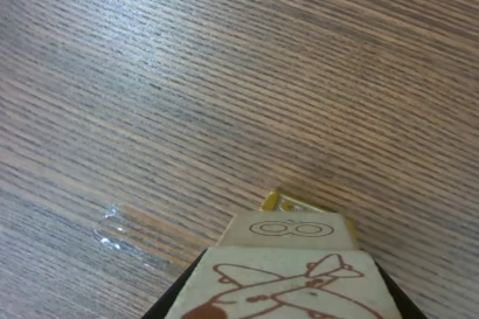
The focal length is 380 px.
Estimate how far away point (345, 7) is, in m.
0.131
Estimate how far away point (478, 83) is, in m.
0.127
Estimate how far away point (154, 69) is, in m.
0.138
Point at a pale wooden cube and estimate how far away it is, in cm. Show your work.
Position in the image: (259, 292)
Endpoints: (180, 293), (388, 293)
Span in pixels = 388 - 180 = 208 px
Actual span ≈ 3.4 cm
Distance from the camera = focal length * actual span / span in pixels = 380 * 3.4 / 208 = 6.2 cm
